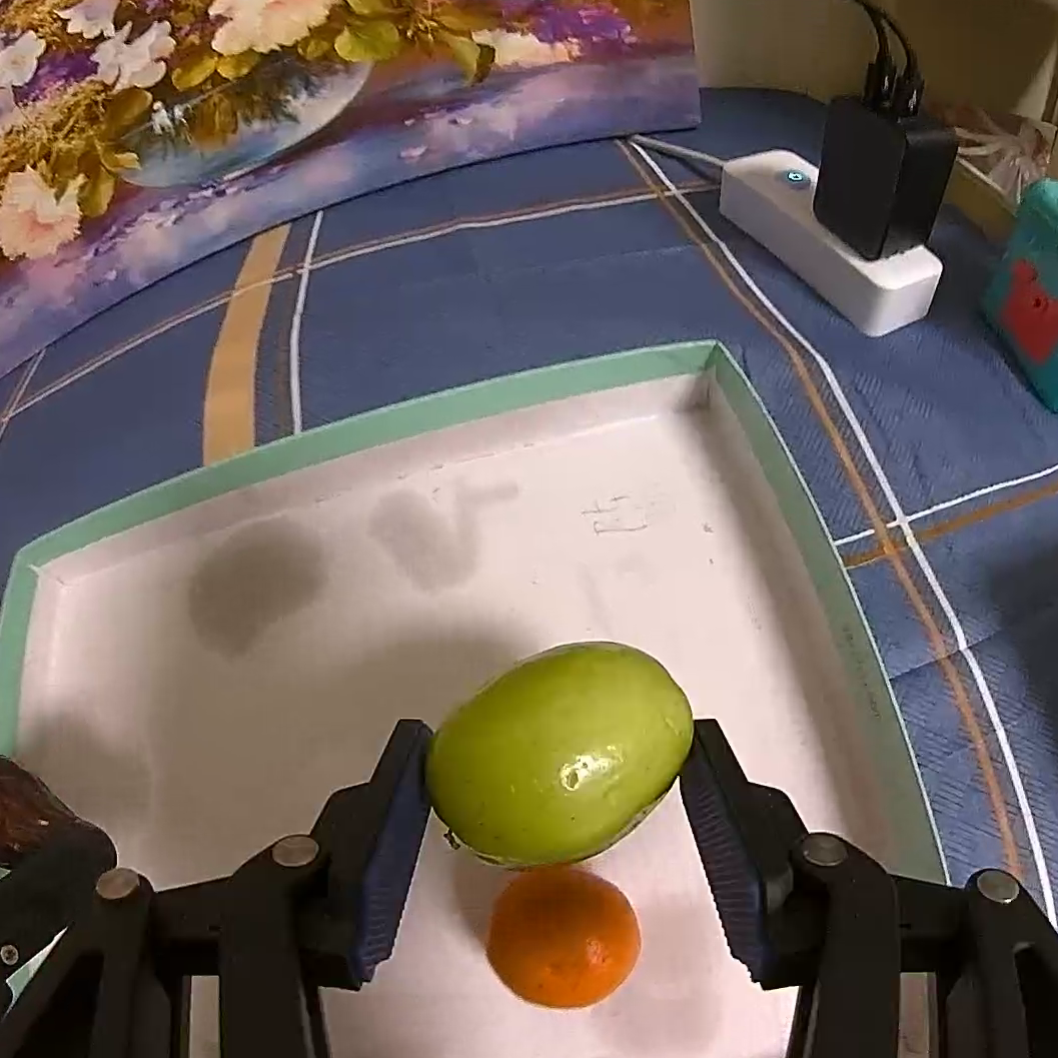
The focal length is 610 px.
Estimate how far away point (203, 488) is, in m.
0.193
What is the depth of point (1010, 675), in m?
0.156
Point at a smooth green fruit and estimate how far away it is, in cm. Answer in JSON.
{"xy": [568, 749], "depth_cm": 9.8}
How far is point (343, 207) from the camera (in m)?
0.310
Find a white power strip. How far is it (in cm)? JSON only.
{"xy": [768, 189], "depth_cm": 23.3}
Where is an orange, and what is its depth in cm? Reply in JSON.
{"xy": [563, 930], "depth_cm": 11.6}
